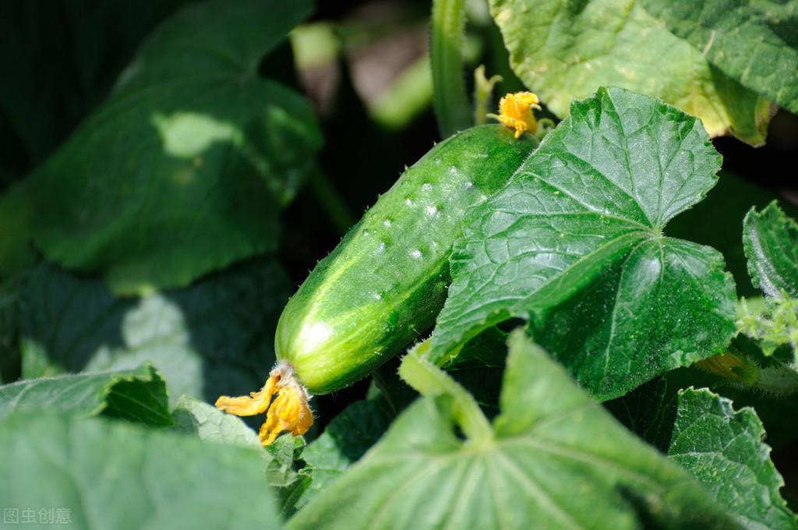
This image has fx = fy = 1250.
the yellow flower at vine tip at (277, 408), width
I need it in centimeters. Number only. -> 2.9
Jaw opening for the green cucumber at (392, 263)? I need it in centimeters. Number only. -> 3.8
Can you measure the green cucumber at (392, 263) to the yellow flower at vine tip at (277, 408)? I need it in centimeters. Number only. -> 5.9
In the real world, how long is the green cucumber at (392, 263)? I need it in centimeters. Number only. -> 10.4
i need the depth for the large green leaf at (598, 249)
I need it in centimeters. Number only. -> 36.5
